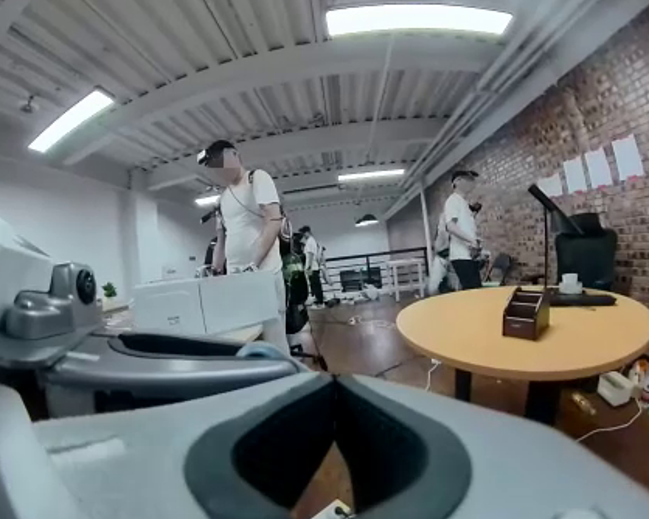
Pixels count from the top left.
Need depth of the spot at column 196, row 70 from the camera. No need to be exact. Approx. 1.8 m.
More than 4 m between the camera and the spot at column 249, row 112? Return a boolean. False
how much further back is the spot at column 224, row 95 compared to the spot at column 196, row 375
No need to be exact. Approx. 1.9 m.
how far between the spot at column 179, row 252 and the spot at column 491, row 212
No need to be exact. Approx. 5.8 m.
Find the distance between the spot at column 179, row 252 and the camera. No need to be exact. Approx. 4.6 m.
